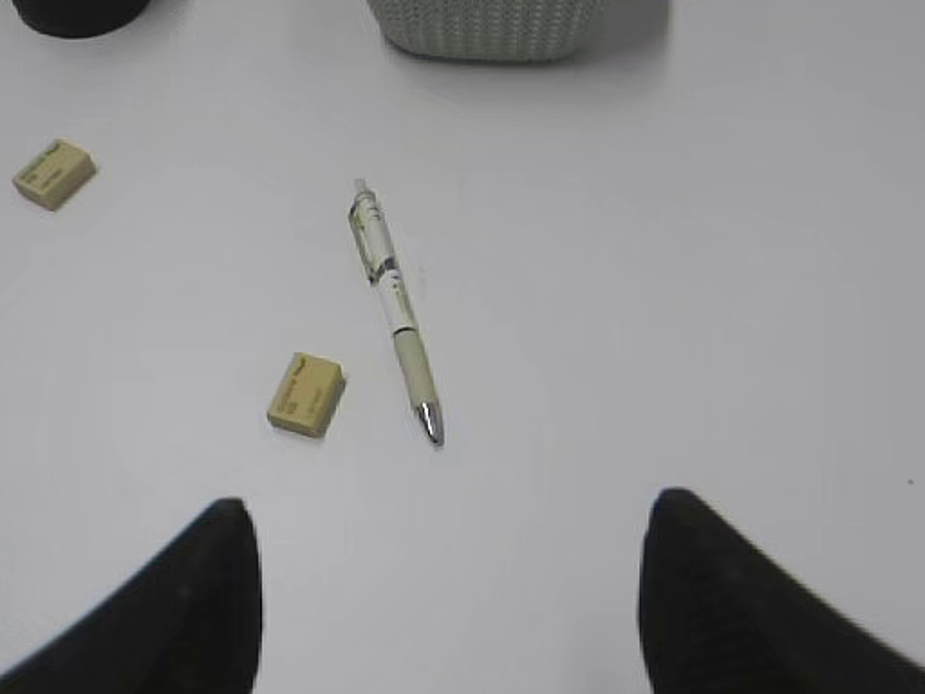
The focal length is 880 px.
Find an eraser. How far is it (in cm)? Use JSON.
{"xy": [64, 167], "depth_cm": 43.1}
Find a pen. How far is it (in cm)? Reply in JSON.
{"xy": [369, 225], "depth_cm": 41.8}
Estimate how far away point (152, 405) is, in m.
0.379
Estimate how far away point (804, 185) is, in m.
0.444
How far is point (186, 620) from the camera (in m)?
0.091
